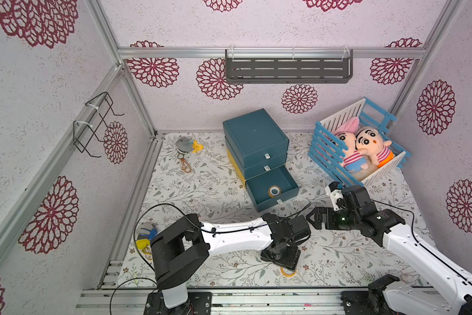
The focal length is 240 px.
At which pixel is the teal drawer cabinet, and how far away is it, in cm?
(257, 147), 86.9 cm
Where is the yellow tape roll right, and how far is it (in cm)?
(273, 191), 101.2 cm
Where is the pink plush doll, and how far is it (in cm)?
(353, 159), 98.1 cm
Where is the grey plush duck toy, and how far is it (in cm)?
(184, 143), 109.9 cm
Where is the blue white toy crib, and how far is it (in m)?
(352, 144), 0.988 m
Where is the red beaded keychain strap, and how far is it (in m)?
(185, 166), 1.104 m
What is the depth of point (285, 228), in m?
0.654
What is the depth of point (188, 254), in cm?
43.7
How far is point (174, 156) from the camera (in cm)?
114.4
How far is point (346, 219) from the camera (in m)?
0.696
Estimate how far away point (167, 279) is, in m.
0.446
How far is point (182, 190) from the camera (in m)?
1.026
